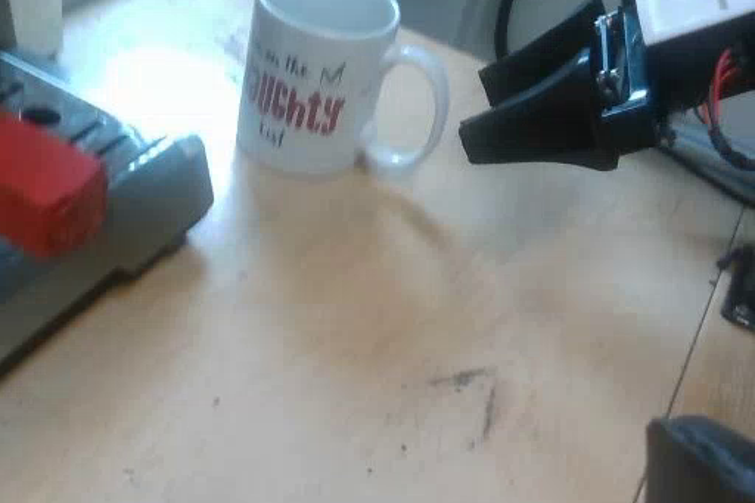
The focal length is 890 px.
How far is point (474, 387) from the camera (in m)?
0.427
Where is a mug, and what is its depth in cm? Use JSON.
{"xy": [323, 50], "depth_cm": 47.0}
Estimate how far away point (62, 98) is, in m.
0.447
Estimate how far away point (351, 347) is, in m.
0.432
